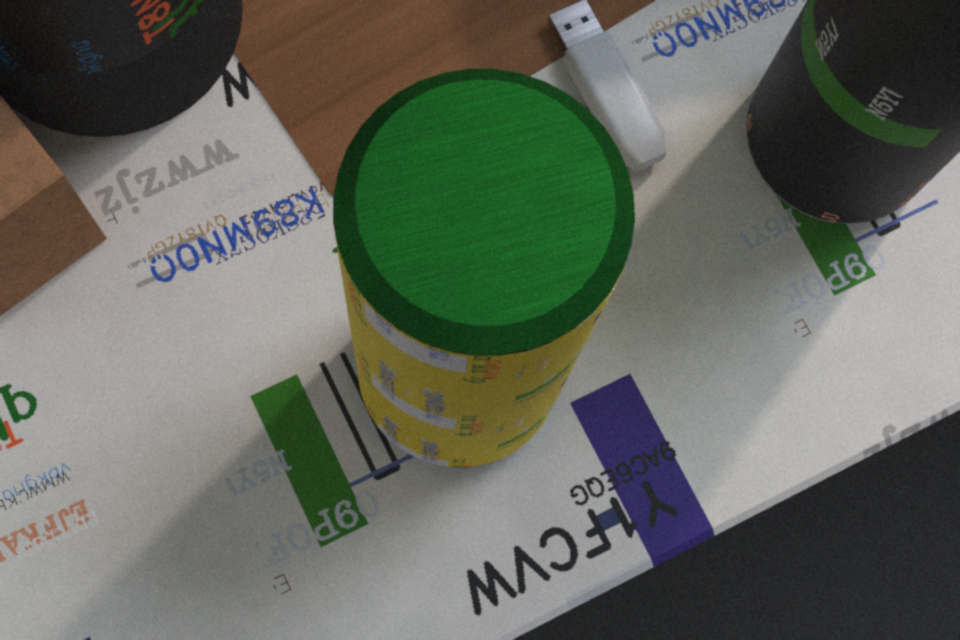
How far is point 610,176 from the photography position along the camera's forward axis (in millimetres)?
241

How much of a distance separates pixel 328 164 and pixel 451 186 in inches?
5.81

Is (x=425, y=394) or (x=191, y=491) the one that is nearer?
(x=425, y=394)

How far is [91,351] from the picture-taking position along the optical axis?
365 mm

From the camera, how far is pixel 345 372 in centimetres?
36.7

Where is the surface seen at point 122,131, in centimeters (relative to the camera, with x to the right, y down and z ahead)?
(-9.7, -5.1, 37.7)

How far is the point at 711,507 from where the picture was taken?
36.2cm

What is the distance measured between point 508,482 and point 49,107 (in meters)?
0.155

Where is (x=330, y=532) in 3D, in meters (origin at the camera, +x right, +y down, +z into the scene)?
(-0.038, 0.055, 0.356)

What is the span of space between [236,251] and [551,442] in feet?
0.324

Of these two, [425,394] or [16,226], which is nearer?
[425,394]

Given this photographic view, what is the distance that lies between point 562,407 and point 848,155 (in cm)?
9.7

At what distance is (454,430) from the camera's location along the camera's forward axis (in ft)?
1.005

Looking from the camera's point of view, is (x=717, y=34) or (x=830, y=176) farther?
(x=717, y=34)

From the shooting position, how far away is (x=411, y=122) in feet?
0.793

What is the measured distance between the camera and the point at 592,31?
0.387 m

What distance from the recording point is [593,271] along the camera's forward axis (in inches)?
9.31

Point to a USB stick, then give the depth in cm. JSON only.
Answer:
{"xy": [609, 85], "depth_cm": 38.0}
